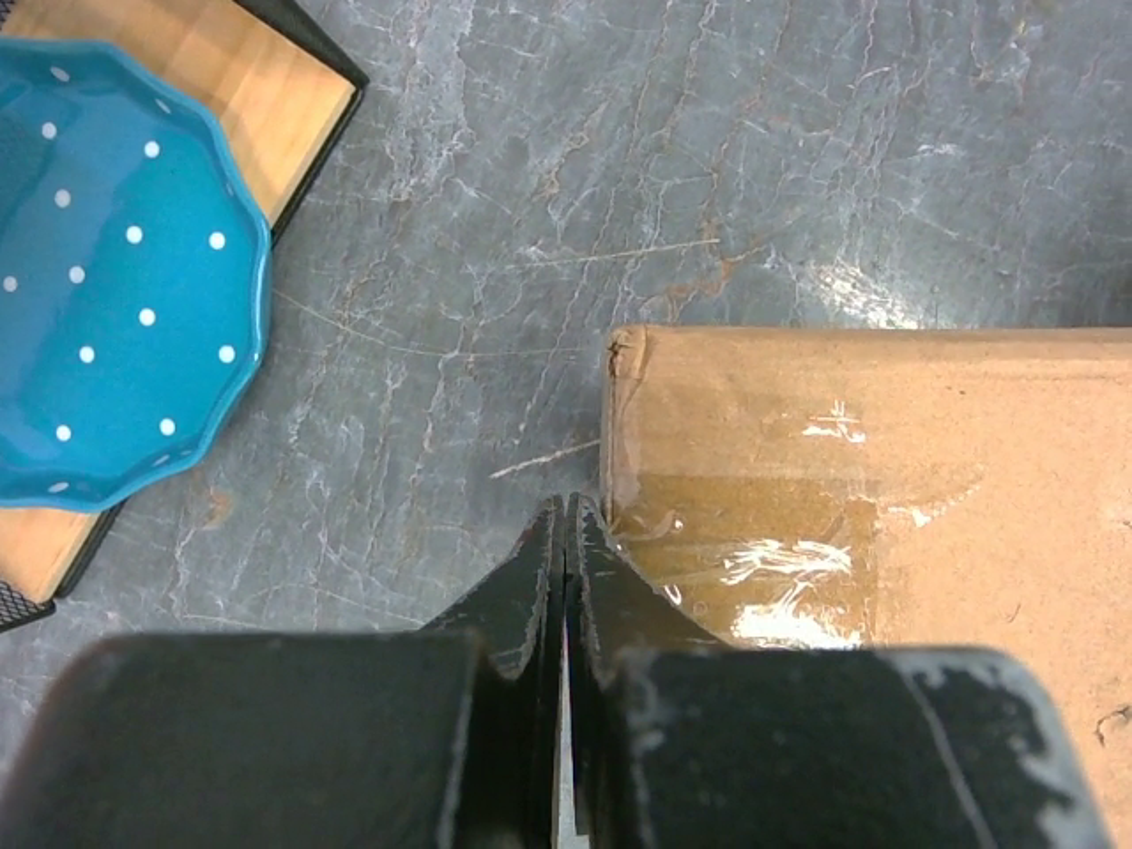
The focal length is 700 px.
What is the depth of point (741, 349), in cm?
13.5
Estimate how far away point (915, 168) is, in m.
0.28
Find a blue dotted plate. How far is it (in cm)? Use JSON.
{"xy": [135, 237], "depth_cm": 29.8}
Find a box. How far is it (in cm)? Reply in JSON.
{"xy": [839, 487], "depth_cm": 13.1}
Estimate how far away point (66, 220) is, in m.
0.30
